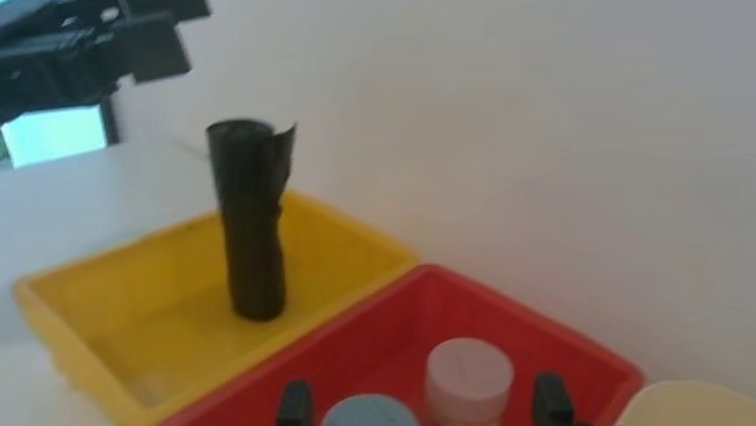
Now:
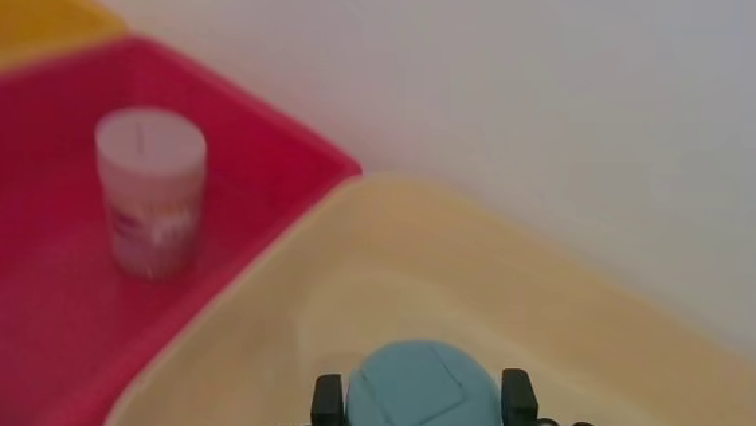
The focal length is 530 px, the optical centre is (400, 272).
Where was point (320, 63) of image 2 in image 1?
[535, 223]
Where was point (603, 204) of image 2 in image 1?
out of view
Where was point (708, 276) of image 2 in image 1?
out of view
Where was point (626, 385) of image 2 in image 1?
out of view
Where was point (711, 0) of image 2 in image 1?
out of view
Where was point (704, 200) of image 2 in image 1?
out of view
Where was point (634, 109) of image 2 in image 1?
out of view
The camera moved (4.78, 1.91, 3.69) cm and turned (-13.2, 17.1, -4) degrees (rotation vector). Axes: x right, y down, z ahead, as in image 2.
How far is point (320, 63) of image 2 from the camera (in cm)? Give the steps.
In image 1: (535, 223)
Lens distortion: small
Corrected for the turn = (535, 223) rotated by (13.2, -17.1, 4) degrees = (383, 102)
Disparity in x = 383 - 320 = 63 px
Pixels from centre = 383 - 400 = -17 px
Depth = (focal length · move right - pixels from centre · move ahead) / disparity = (530 · 4.78 - (-17) · 3.69) / 63 = (2533.4 - (-62.73)) / 63 = 2596.13 / 63 = 41.2 cm
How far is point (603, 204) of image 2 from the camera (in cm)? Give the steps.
In image 1: out of view, so can't triangulate
Depth ≈ 37.5 cm
